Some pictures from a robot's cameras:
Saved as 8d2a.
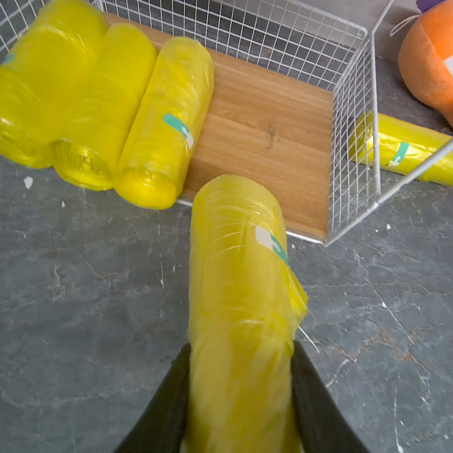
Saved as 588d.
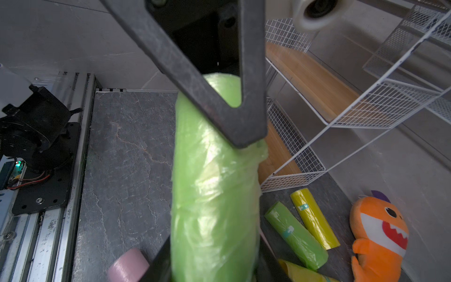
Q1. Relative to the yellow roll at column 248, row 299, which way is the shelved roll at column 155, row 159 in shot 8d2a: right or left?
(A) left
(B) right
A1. (A)

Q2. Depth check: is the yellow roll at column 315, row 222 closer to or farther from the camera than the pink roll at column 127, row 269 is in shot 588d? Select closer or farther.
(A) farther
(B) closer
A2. (A)

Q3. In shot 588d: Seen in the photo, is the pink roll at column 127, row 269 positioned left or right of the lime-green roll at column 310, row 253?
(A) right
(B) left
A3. (B)

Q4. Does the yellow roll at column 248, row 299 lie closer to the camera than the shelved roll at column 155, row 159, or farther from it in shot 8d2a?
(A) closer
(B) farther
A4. (A)

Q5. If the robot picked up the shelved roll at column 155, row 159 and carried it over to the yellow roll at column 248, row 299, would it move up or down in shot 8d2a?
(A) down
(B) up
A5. (A)

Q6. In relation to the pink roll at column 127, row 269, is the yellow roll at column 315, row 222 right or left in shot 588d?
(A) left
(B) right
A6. (B)

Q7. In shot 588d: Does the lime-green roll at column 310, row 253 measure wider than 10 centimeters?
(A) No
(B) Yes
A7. (A)

